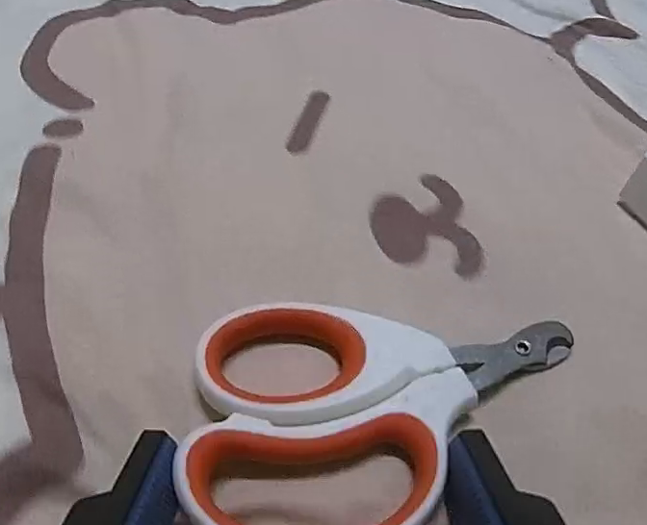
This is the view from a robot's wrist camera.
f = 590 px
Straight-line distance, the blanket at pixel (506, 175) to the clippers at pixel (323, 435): 10.5 centimeters.
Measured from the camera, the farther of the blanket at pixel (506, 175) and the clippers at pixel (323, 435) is the blanket.
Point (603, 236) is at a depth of 16.7 centimeters.
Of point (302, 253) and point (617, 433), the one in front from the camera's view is point (617, 433).
